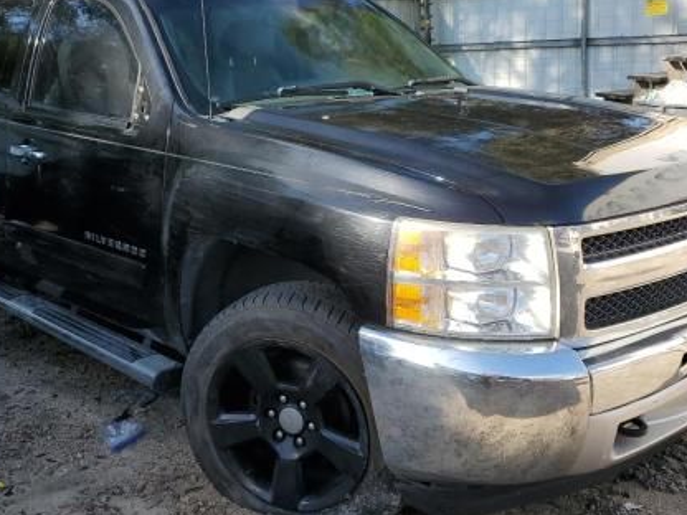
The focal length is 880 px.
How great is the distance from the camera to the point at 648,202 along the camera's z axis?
8.56 feet

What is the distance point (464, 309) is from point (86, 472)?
1.80 m

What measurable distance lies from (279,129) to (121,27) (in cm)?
101

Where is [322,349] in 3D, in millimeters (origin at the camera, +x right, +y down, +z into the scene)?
(-63, 277, 2672)

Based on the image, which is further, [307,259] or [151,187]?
[151,187]

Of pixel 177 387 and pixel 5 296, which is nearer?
pixel 177 387

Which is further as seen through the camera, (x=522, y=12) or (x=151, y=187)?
(x=522, y=12)

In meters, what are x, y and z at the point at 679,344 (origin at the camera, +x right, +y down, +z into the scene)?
(0.99, 0.25, 2.66)

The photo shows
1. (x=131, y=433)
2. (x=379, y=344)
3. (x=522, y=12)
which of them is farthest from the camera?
(x=522, y=12)

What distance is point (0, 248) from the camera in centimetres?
426

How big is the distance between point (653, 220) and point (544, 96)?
1.34 meters

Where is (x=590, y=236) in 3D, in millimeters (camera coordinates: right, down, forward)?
(678, -58, 2464)

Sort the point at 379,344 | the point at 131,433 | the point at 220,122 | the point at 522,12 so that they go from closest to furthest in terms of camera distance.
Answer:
the point at 379,344 < the point at 220,122 < the point at 131,433 < the point at 522,12

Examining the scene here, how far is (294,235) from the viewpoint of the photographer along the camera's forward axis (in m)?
2.71

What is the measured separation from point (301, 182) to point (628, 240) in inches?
38.4

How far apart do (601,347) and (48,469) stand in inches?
85.8

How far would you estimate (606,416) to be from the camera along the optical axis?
2.47 metres

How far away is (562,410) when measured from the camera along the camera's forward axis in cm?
238

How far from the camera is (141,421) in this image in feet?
12.6

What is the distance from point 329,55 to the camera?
3742 millimetres

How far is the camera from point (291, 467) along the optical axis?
9.47 feet

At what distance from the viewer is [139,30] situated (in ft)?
11.2

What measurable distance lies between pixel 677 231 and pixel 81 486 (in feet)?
7.52
